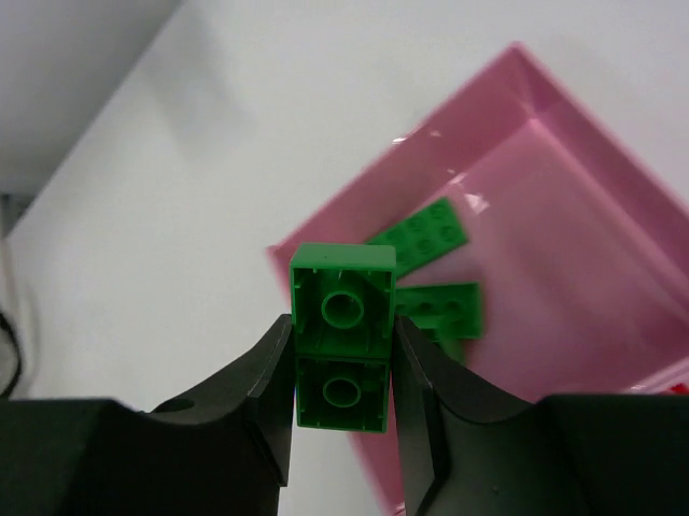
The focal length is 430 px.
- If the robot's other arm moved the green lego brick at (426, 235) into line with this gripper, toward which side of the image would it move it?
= left
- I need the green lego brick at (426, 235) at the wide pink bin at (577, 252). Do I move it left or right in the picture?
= right
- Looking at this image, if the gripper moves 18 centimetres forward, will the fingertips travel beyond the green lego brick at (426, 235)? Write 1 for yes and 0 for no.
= 1
